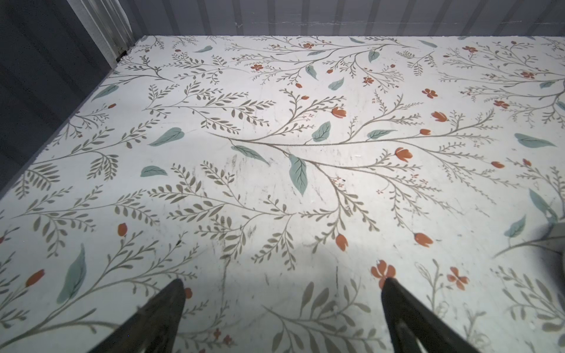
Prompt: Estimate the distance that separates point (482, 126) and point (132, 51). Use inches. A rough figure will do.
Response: approx. 17 inches

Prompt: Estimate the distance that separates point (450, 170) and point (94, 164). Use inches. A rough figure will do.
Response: approx. 12 inches

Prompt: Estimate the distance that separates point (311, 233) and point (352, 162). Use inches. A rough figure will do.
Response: approx. 3 inches

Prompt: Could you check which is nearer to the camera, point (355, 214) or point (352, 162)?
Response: point (355, 214)

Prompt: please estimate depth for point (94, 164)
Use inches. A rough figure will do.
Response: approx. 7 inches

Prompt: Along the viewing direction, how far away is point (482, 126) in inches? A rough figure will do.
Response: approx. 8 inches

